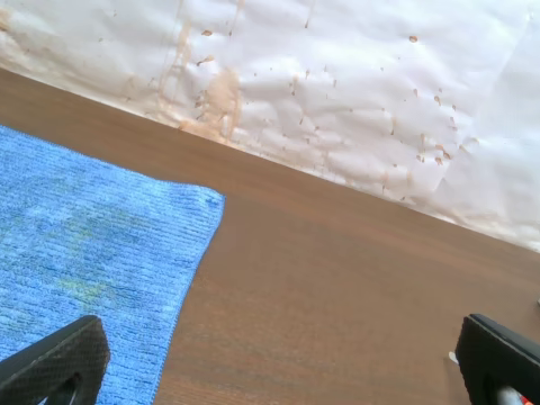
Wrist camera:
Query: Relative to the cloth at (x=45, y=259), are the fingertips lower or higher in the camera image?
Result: lower
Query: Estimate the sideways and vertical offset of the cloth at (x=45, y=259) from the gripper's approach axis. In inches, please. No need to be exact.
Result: left: 8 inches and down: 4 inches
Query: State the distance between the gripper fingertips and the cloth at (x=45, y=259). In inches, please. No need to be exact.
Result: about 11 inches
